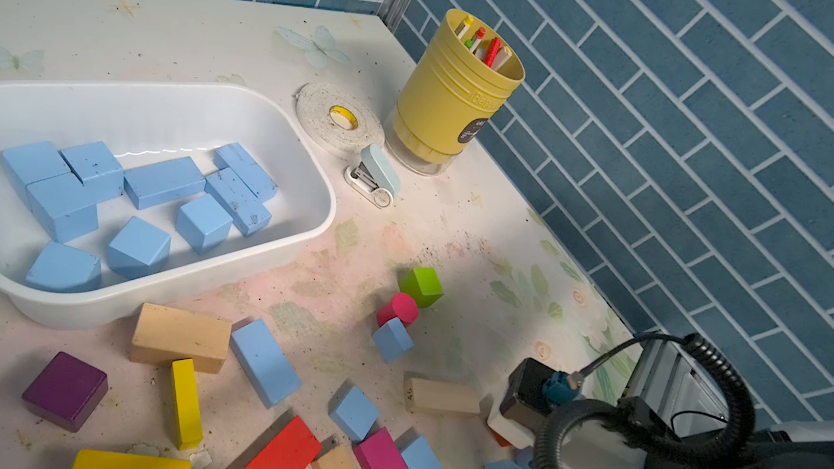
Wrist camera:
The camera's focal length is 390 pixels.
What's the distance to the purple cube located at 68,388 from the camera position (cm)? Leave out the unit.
22.5
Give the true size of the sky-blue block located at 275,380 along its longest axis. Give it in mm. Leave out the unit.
60
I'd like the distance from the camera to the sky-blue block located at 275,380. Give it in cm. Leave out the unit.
29.7
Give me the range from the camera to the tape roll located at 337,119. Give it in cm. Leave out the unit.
51.3
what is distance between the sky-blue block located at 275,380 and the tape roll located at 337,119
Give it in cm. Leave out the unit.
33.8
